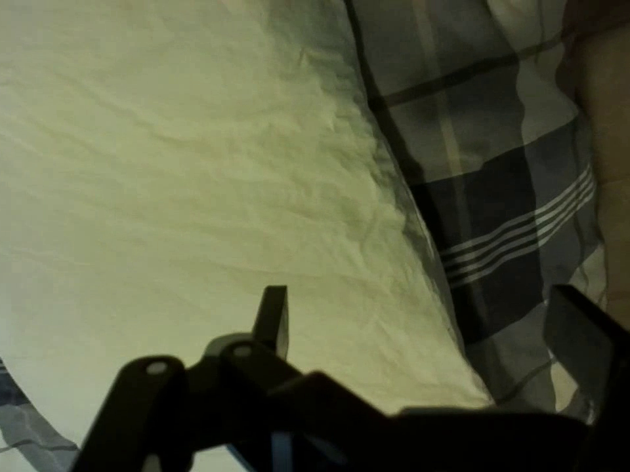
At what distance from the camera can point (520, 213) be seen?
0.384m

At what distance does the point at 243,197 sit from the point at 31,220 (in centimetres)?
16.1

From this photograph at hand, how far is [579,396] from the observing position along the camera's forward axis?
1.628 feet

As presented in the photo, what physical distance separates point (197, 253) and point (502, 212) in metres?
0.235

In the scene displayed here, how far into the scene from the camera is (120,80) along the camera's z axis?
0.306m

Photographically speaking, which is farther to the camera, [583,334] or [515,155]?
[515,155]

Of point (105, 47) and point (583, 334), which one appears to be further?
point (105, 47)

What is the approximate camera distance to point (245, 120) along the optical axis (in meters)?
0.306

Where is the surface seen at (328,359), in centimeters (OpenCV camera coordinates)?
(1.0, 8.7, 33.9)

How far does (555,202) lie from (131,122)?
333 mm

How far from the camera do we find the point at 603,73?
2.778 feet

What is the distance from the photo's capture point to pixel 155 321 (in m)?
0.363

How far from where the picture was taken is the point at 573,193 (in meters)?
0.407

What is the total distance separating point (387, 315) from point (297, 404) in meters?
0.240

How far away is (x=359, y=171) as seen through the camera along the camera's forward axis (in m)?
0.306

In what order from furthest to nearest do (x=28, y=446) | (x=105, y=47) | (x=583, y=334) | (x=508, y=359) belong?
(x=28, y=446)
(x=508, y=359)
(x=105, y=47)
(x=583, y=334)

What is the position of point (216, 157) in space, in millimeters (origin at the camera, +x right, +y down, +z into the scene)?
(-64, -51, 315)

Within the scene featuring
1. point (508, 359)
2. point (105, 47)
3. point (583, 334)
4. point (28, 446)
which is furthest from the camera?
point (28, 446)

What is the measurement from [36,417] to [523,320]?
22.64 inches

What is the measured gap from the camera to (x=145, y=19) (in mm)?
292

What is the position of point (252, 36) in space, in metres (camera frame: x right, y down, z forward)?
(-0.037, -0.119, 0.289)

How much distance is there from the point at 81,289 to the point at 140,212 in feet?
0.280
